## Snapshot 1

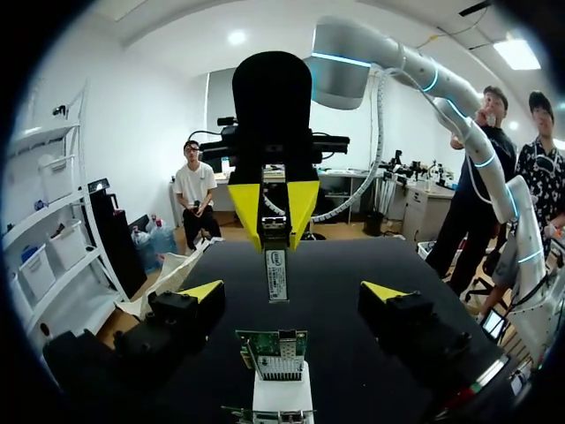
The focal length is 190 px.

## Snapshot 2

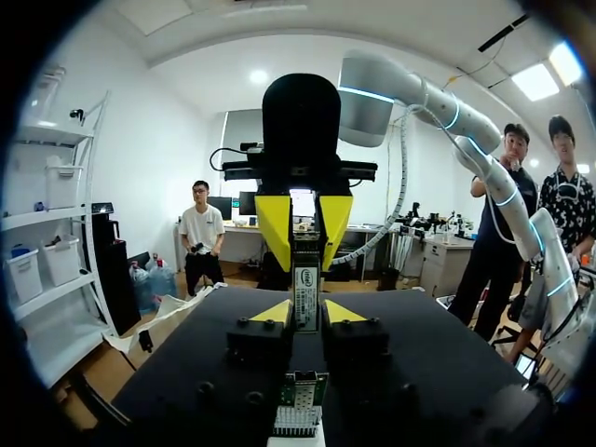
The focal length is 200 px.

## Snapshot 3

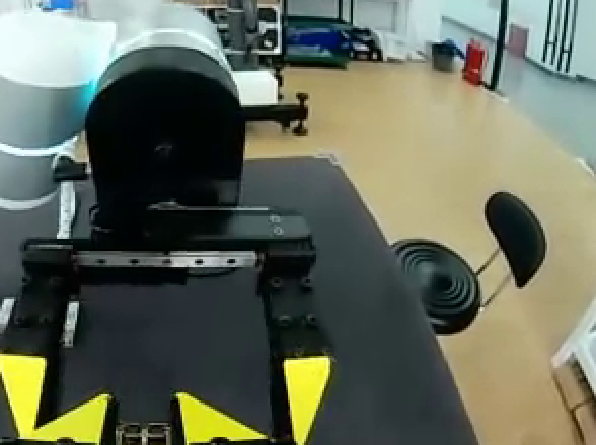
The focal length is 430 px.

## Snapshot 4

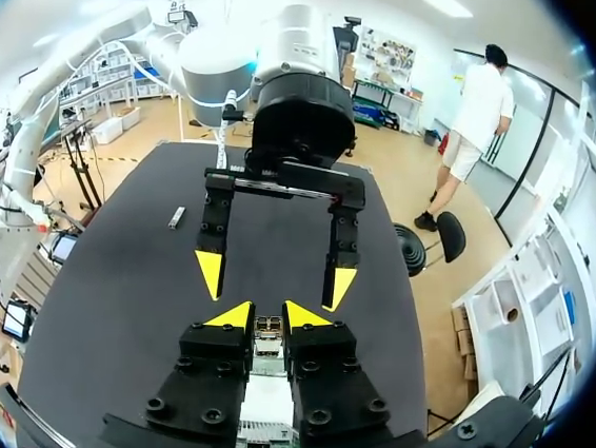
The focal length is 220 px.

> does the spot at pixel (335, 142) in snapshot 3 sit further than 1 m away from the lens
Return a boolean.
True
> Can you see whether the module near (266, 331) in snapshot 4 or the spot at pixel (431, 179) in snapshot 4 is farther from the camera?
Of the module near (266, 331) in snapshot 4 and the spot at pixel (431, 179) in snapshot 4, the one with the larger depth is the spot at pixel (431, 179) in snapshot 4.
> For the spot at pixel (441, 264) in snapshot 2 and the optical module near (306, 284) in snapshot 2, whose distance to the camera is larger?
Ranking the spot at pixel (441, 264) in snapshot 2 and the optical module near (306, 284) in snapshot 2 by depth, the farther comes out as the spot at pixel (441, 264) in snapshot 2.
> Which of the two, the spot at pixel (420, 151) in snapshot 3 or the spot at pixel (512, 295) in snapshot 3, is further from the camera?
Comparing how far the spot at pixel (420, 151) in snapshot 3 and the spot at pixel (512, 295) in snapshot 3 are from the camera, the farther is the spot at pixel (420, 151) in snapshot 3.
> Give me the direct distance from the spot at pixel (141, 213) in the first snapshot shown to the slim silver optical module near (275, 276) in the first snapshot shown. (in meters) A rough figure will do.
A straight line from the spot at pixel (141, 213) in the first snapshot shown to the slim silver optical module near (275, 276) in the first snapshot shown would be 2.4 m long.
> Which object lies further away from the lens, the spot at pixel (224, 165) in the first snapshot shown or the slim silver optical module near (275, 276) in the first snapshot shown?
Between the spot at pixel (224, 165) in the first snapshot shown and the slim silver optical module near (275, 276) in the first snapshot shown, the more distant from the lens is the spot at pixel (224, 165) in the first snapshot shown.
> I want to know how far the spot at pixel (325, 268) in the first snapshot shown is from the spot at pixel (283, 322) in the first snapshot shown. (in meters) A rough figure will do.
Measured point to point, the spot at pixel (325, 268) in the first snapshot shown and the spot at pixel (283, 322) in the first snapshot shown are 0.2 m apart.
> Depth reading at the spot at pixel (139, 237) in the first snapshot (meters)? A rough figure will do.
Along the camera's viewing axis, the spot at pixel (139, 237) in the first snapshot is 1.4 m out.
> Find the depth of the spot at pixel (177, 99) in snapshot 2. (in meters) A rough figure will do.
The distance between the lens and the spot at pixel (177, 99) in snapshot 2 is 1.8 m.
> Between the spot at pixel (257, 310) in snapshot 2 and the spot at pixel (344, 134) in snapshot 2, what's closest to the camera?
Comparing the spot at pixel (257, 310) in snapshot 2 with the spot at pixel (344, 134) in snapshot 2, the nearer to the camera is the spot at pixel (344, 134) in snapshot 2.
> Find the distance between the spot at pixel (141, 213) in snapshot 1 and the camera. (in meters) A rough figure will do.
The camera sees the spot at pixel (141, 213) in snapshot 1 at a depth of 1.7 m.
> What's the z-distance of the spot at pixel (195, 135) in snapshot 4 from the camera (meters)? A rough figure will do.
The distance from the camera to the spot at pixel (195, 135) in snapshot 4 comes out to 2.2 m.
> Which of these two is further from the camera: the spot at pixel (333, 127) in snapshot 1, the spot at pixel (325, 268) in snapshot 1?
Measured from the camera, the farther of the spot at pixel (333, 127) in snapshot 1 and the spot at pixel (325, 268) in snapshot 1 is the spot at pixel (333, 127) in snapshot 1.
